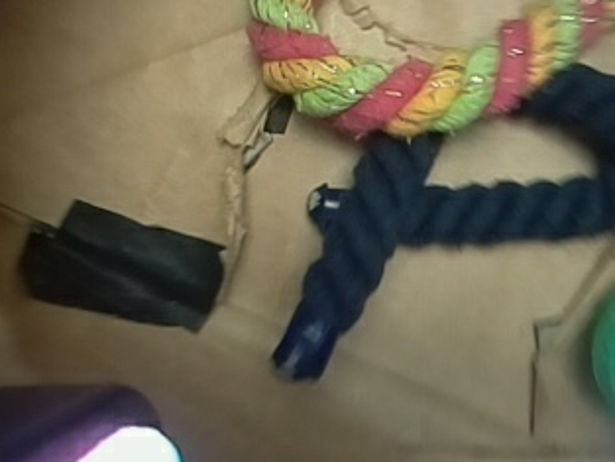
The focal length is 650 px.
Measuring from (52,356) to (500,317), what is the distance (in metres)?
0.125

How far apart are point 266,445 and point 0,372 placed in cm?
7.6

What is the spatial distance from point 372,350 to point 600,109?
9.0 centimetres

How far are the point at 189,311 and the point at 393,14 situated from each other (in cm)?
10.0

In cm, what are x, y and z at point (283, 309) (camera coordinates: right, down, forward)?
(-0.7, 2.2, 18.4)

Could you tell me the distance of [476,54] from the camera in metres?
0.147

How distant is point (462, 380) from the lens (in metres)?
0.184

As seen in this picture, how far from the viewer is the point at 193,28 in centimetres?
17.9

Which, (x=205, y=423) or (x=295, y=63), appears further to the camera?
(x=205, y=423)

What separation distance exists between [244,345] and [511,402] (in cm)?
7.8

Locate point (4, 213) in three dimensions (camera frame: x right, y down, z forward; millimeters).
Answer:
(-83, -5, 186)

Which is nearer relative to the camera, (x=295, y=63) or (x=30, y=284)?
(x=295, y=63)

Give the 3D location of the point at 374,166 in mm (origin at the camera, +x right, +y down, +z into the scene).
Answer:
(16, -16, 159)

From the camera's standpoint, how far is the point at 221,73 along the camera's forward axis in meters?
0.179

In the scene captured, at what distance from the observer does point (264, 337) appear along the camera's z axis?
18.5cm

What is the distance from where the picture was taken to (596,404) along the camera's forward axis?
18.0 centimetres

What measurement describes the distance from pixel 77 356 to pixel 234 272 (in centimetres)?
4.9

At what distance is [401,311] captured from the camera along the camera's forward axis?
184 millimetres

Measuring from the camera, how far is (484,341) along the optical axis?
183 mm

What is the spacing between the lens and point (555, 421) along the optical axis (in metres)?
0.181
